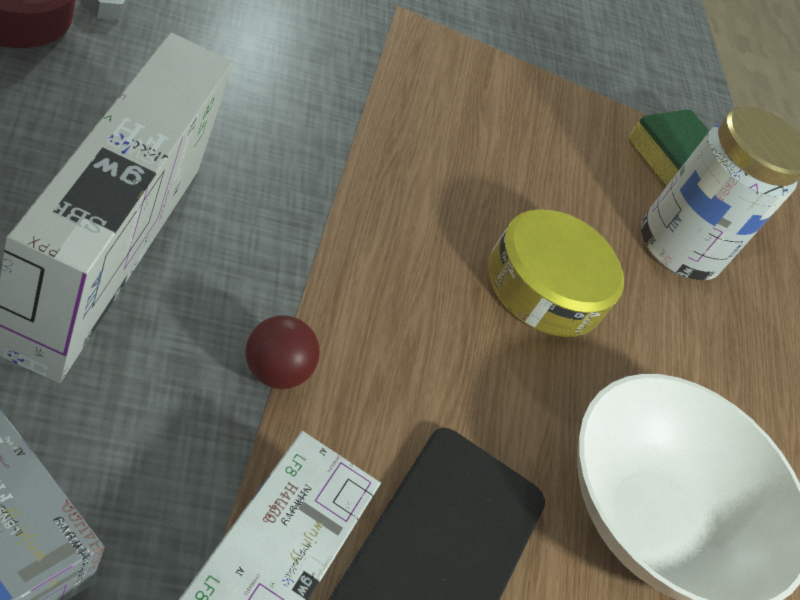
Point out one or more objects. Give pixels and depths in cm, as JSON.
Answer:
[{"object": "bowl", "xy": [689, 491], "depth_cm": 66.3}, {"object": "box", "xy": [106, 207], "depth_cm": 52.2}]

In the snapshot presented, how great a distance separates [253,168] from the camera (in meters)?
0.71

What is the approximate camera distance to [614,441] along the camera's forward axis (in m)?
0.66

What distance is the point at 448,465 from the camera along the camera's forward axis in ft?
1.98

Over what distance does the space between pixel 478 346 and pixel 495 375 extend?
0.072 ft

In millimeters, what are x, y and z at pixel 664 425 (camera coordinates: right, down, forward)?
(160, 76, 670)

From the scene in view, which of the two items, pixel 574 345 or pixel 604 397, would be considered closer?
pixel 604 397

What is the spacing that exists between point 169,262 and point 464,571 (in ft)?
0.79

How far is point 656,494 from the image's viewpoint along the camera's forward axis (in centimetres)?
65.2

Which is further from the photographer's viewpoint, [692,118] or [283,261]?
[692,118]

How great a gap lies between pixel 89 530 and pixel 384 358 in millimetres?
222

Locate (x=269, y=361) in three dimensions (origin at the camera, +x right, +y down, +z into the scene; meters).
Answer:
(-0.068, 0.032, 0.577)

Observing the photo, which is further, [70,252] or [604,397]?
[604,397]

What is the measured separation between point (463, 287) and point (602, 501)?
0.16 meters

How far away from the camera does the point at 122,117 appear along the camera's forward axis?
0.56 m

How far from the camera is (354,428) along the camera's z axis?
607 mm

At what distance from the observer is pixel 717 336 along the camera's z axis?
76.9 cm

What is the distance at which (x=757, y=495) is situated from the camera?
25.80 inches
